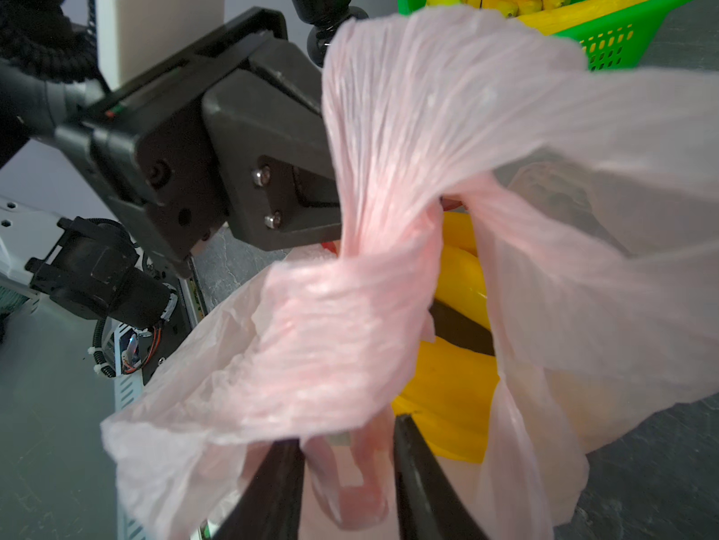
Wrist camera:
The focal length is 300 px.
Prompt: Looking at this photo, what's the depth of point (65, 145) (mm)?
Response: approximately 81 mm

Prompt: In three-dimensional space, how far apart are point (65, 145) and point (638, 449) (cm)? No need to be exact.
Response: approximately 32 cm

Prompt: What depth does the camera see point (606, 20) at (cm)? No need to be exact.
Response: approximately 26 cm

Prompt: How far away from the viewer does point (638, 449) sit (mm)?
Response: approximately 200 mm

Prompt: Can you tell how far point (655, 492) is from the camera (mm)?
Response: approximately 189 mm

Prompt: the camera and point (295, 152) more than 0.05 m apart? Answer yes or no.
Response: yes

